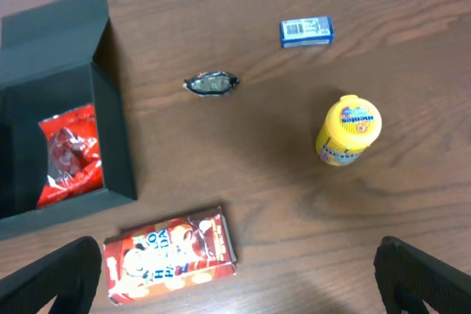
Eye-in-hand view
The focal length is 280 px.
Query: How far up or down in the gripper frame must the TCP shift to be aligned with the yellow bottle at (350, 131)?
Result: 2.8 cm down.
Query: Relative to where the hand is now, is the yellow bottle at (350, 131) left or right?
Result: Right.
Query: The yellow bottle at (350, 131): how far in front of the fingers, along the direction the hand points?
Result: Approx. 20.6 cm.
